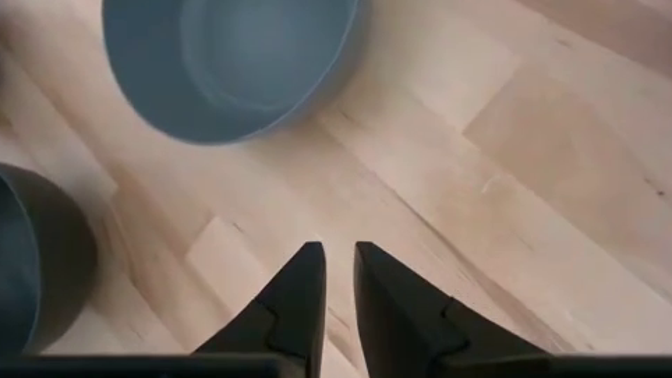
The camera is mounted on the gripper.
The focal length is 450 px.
(1) Estimate the distance between the camera and the spot at pixel column 556, row 276. Answer in millimeters.
Solution: 230 mm.
(2) Estimate the distance between the camera and the spot at pixel column 10, row 257. Answer in millimeters.
Solution: 351 mm.
(3) Estimate the distance between the camera and the spot at pixel column 130, row 301. Answer in millimeters.
Solution: 334 mm.
(4) Estimate the distance between the camera and the spot at pixel column 293, row 50. Answer in millimeters.
Solution: 275 mm.
